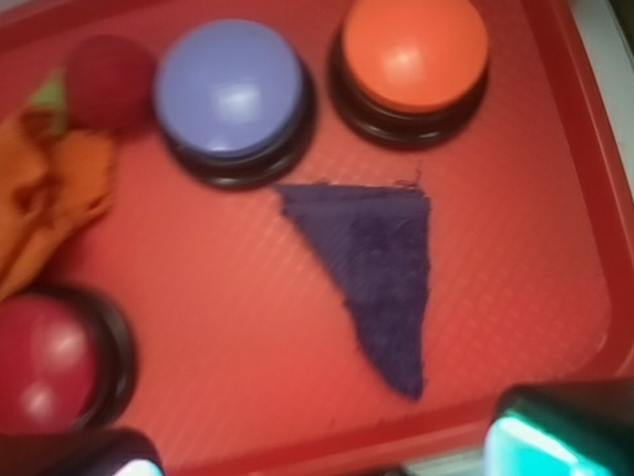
Question: width of the purple button at (229,80)?
Answer: roughly 8.0 cm

Question: What depth does the camera see the orange cloth at?
Answer: roughly 23.0 cm

